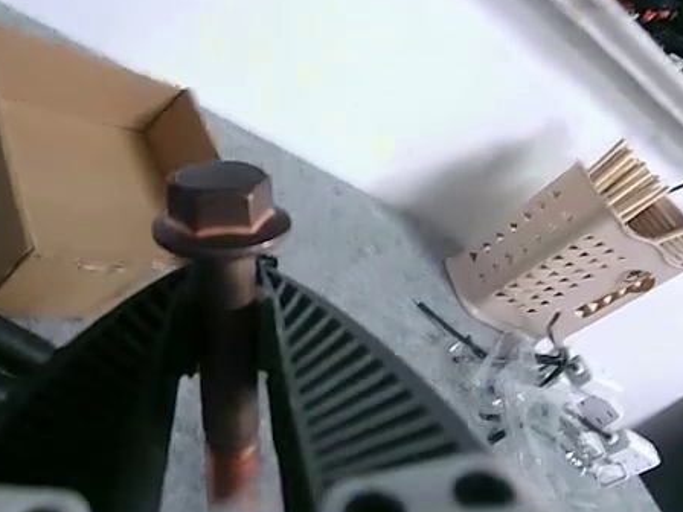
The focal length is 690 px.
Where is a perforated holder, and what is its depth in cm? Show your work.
Location: (564, 256)
Endpoints: (490, 322), (621, 223)
Size in the image = √((621 − 490)² + (322 − 223)²) = 164 px
Physical size ≈ 15.0 cm
Distance = focal length × physical size / size in the image = 690 × 15.0 / 164 = 63.1 cm
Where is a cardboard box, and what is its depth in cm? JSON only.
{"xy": [67, 142], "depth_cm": 42.0}
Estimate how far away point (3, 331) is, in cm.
28.5
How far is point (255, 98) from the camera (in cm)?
57.9
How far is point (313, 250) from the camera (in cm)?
53.2
